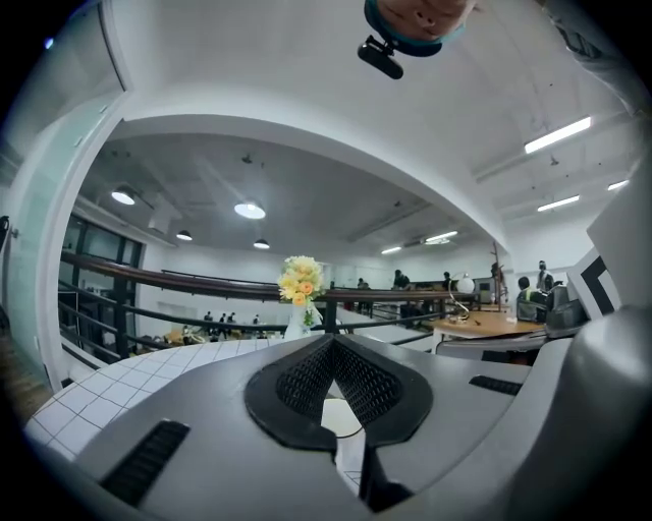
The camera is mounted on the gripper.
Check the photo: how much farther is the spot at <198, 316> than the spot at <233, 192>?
2.6 feet.
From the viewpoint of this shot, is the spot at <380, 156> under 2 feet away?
Nope.
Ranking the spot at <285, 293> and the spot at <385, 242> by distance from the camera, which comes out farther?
The spot at <385, 242>.
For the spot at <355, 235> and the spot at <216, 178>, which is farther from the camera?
The spot at <355, 235>.
